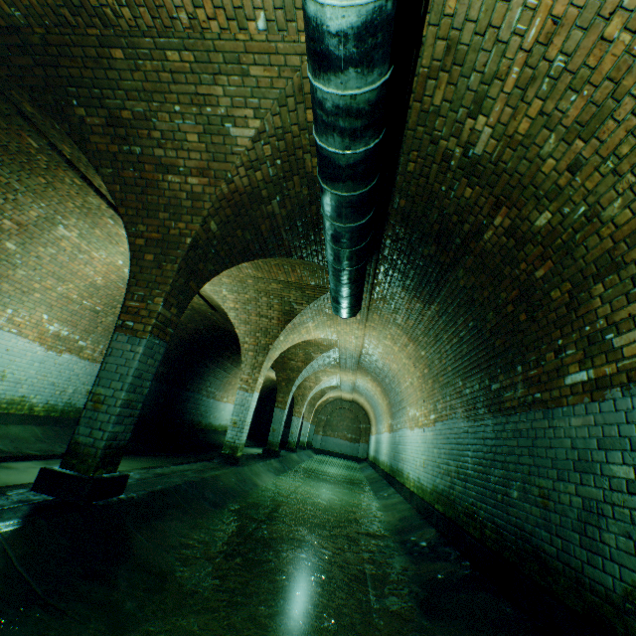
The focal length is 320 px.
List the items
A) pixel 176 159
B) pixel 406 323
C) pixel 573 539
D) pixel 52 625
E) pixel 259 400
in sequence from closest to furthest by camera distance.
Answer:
pixel 52 625 < pixel 573 539 < pixel 176 159 < pixel 406 323 < pixel 259 400

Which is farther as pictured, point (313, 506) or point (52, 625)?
point (313, 506)

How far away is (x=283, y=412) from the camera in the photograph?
43.3 feet

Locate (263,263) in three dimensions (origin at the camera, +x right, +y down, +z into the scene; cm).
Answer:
(-120, -120, 704)

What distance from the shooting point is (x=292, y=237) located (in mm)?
5422

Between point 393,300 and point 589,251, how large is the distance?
4.52 m

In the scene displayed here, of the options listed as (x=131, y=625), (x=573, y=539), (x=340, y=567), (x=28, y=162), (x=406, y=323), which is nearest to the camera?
(x=131, y=625)

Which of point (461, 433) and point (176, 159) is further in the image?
point (461, 433)

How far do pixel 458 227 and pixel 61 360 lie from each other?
32.2 ft

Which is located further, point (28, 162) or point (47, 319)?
point (47, 319)

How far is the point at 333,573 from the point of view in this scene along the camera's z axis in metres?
4.06

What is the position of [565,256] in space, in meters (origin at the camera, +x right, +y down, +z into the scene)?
(2.29, -0.56, 2.94)

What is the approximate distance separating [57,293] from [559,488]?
33.0 ft

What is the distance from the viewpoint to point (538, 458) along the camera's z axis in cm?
326

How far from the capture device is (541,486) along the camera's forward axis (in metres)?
3.15

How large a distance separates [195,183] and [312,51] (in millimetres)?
2355

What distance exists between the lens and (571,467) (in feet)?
9.07

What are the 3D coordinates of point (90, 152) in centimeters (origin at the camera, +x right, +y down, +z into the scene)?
(-289, -211, 405)

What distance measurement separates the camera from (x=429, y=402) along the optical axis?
7812mm

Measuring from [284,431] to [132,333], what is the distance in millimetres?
25313

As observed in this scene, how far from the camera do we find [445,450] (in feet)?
20.4

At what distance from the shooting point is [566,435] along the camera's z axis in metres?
2.88

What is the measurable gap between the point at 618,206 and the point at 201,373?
631 inches
